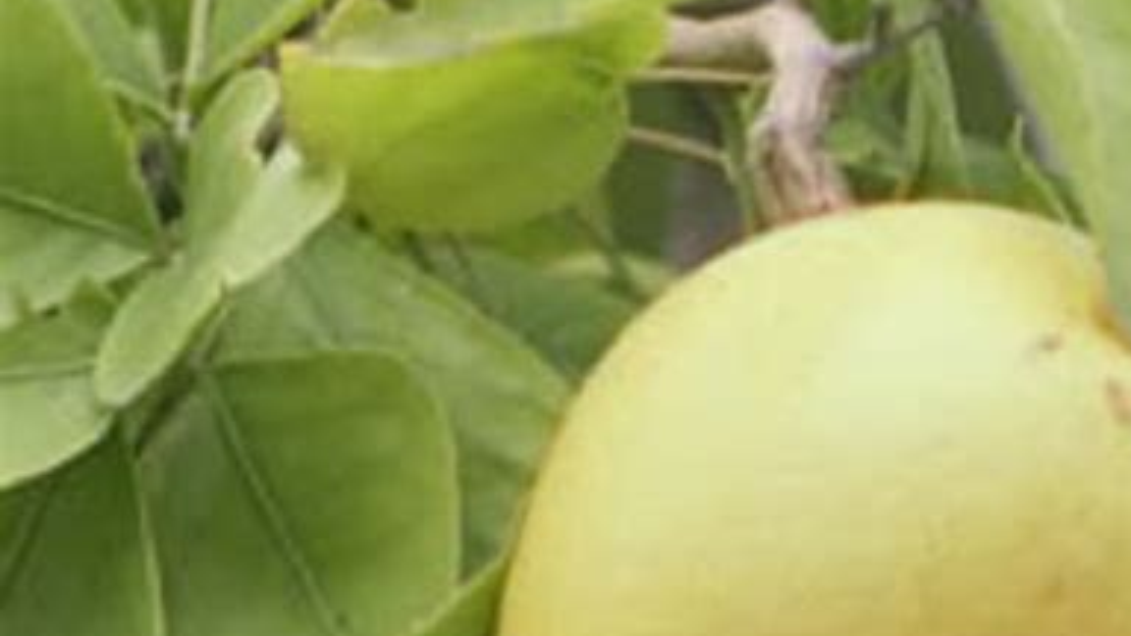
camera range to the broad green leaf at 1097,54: 27.4 inches
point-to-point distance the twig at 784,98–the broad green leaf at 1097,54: 1.7 inches
